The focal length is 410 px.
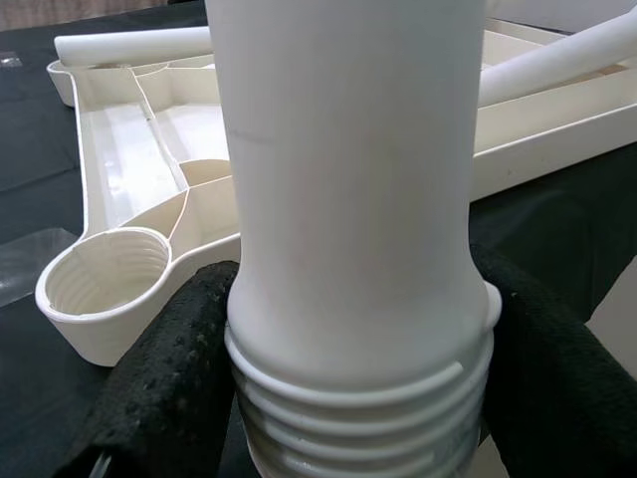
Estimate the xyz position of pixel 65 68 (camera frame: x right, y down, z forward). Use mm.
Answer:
(-233, -157, 366)

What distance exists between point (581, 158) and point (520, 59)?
80mm

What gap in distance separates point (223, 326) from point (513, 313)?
0.162 feet

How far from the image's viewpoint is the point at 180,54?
0.39 metres

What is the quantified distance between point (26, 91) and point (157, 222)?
374 millimetres

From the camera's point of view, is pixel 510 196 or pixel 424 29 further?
pixel 510 196

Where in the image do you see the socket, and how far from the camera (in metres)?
(105,280), 0.159 metres

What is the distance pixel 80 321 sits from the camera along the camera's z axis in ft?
0.45

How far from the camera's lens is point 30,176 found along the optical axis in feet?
0.95

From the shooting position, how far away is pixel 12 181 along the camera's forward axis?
285 millimetres

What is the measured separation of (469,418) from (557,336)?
0.02 metres

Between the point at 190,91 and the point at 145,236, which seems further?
the point at 190,91

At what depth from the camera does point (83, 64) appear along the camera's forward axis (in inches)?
14.35

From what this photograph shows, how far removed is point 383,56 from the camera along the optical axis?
53mm

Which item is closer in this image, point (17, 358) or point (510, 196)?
point (17, 358)

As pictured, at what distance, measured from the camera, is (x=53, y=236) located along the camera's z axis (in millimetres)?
234

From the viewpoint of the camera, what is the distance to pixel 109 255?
6.18 inches

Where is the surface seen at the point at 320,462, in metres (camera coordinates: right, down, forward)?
(0.000, 0.034, 0.062)
